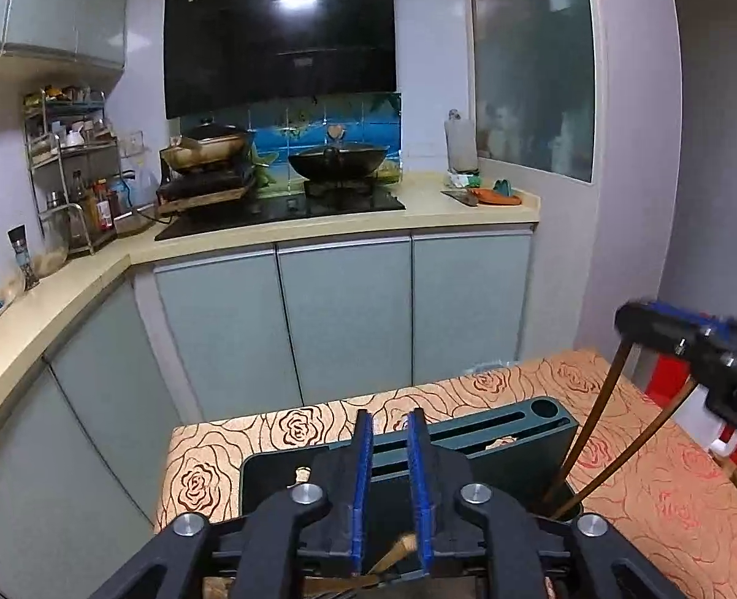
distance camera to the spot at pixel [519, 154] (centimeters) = 109.9
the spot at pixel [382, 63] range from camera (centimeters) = 117.4
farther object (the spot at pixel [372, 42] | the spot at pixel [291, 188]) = spot at pixel [291, 188]
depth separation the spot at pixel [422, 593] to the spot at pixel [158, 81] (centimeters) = 96.2
